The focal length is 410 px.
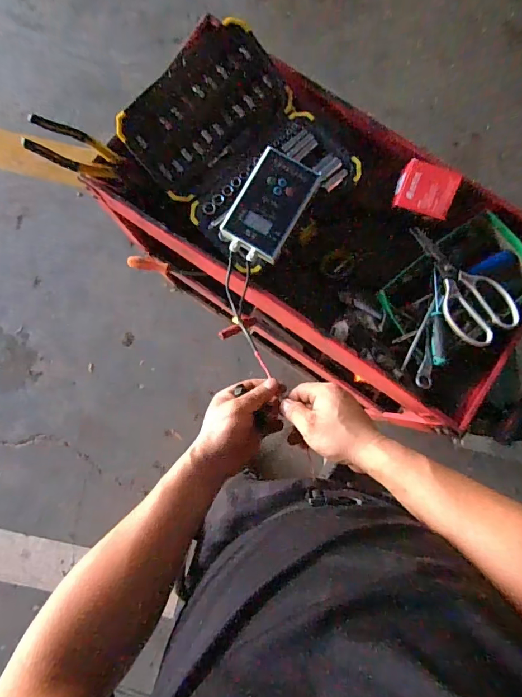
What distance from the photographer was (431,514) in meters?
0.35

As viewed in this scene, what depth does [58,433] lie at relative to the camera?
4.345 ft

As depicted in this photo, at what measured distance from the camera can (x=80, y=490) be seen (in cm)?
129.1

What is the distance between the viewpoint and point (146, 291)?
1363 mm

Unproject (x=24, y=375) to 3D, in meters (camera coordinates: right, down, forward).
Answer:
(-0.770, 0.086, 1.322)

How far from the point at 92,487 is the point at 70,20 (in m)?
1.61

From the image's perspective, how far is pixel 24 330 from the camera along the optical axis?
1342mm

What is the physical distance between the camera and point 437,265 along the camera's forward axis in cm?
62.2

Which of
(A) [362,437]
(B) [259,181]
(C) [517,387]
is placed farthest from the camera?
(C) [517,387]

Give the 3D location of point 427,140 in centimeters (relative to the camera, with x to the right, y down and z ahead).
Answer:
(62.8, -78.6, 153.5)

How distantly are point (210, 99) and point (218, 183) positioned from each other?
4.88 inches

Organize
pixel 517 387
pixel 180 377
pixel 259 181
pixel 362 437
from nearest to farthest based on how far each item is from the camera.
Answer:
pixel 362 437, pixel 259 181, pixel 517 387, pixel 180 377

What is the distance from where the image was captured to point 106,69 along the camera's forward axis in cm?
146.4

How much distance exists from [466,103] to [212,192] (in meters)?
1.24

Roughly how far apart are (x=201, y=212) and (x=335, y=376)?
1.552ft

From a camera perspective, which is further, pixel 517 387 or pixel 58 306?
pixel 58 306

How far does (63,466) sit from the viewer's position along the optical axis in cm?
130.6

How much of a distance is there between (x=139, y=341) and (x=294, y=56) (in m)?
1.20

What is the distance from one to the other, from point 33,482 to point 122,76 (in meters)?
1.43

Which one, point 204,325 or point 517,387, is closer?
point 517,387

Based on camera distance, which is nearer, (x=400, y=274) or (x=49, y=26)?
(x=400, y=274)

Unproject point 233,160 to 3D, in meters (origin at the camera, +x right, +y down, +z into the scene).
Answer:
(-0.044, -0.297, 0.642)

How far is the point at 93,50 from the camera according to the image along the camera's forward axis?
1.46 metres
